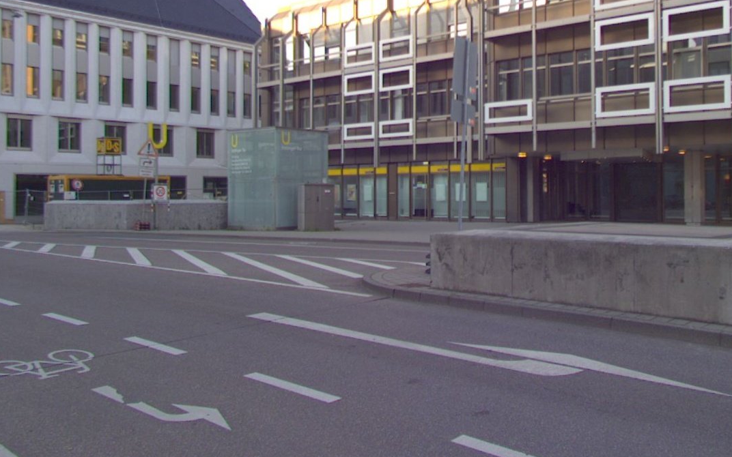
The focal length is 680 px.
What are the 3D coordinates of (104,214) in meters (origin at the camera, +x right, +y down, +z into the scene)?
(-10.61, -0.59, 28.56)

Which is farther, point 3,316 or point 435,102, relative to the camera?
point 435,102

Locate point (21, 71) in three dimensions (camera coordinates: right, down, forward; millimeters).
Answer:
(-20944, -9321, 42532)

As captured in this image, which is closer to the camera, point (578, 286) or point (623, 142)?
point (578, 286)

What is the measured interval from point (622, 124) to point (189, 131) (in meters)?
34.5

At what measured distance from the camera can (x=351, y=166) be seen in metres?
38.2

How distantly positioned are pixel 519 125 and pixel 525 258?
71.7ft

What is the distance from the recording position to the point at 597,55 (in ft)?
88.6

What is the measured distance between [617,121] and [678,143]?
2268 mm

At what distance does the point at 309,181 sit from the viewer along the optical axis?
1128 inches

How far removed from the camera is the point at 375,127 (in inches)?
1399

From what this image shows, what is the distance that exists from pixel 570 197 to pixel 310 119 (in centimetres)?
1517

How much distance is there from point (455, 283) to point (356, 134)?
100 feet

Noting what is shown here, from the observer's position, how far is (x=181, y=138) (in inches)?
1971

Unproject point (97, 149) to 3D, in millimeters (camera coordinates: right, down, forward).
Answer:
(-15636, -4525, 40801)

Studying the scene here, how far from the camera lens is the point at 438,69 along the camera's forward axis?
34.0 meters

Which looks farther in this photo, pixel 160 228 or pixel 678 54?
pixel 160 228

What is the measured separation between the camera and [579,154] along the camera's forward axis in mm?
28313

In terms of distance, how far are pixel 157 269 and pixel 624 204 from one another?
2921cm

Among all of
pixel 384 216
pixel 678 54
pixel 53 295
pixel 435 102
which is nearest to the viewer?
pixel 53 295

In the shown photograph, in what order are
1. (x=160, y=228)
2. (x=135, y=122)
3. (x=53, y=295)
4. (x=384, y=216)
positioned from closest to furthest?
(x=53, y=295), (x=160, y=228), (x=384, y=216), (x=135, y=122)

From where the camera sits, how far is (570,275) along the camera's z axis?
7080 mm

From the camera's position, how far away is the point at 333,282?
411 inches
